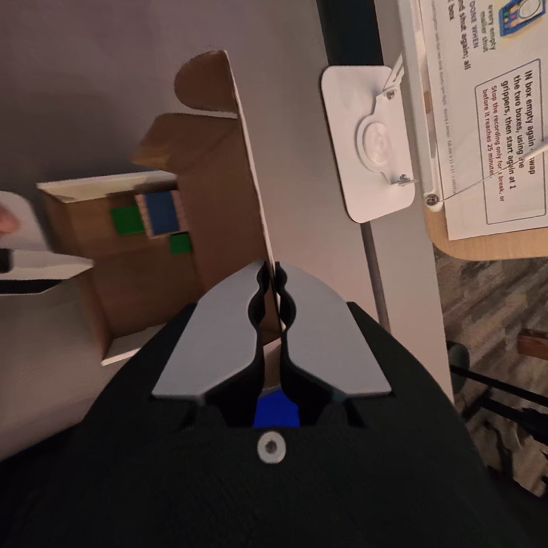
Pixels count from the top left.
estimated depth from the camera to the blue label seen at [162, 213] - 23.8 centimeters.
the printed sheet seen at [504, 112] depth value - 21.5 centimeters.
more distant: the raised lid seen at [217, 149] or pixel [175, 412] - The raised lid seen at [217, 149].
